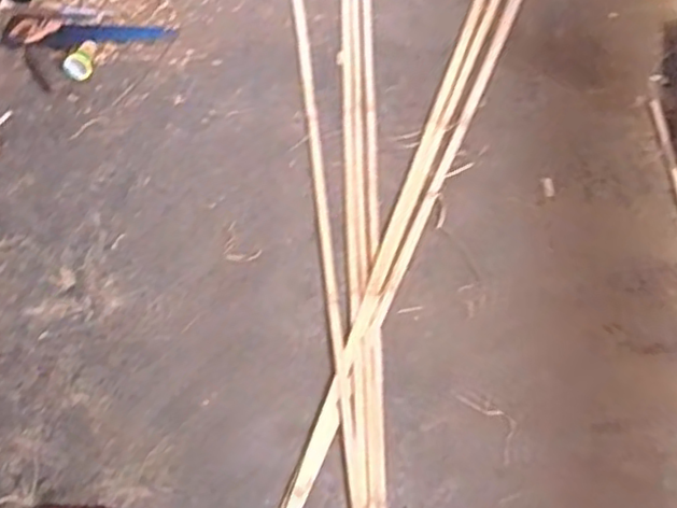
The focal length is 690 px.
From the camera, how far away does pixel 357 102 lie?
187.2 centimetres

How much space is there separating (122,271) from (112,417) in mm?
350

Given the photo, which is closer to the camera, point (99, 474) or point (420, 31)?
point (99, 474)

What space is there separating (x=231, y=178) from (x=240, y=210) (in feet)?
0.314

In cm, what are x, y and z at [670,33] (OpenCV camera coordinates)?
(89.5, -60.2, 200.3)

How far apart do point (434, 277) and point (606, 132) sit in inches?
24.57

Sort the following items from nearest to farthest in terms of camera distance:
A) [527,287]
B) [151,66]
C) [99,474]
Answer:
[99,474]
[527,287]
[151,66]

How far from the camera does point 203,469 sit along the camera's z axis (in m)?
1.456

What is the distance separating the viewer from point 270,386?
153.7 cm

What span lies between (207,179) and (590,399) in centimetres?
103.2

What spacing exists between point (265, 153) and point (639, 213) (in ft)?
3.036

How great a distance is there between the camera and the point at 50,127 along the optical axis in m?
1.790

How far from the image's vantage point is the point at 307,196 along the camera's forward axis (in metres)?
1.737

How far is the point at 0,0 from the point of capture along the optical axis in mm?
1924

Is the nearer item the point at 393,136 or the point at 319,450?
the point at 319,450

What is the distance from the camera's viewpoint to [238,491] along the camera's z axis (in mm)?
1446

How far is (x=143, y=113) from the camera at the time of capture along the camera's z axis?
1826 millimetres

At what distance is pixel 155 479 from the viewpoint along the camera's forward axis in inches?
56.38

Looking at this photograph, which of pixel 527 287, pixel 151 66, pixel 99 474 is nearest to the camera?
pixel 99 474

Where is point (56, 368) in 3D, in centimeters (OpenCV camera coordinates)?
(-65.0, 26.5, 151.8)

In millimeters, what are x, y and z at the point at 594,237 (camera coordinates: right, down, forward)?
(607, -40, 1741)

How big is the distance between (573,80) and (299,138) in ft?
2.513

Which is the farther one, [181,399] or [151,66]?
[151,66]
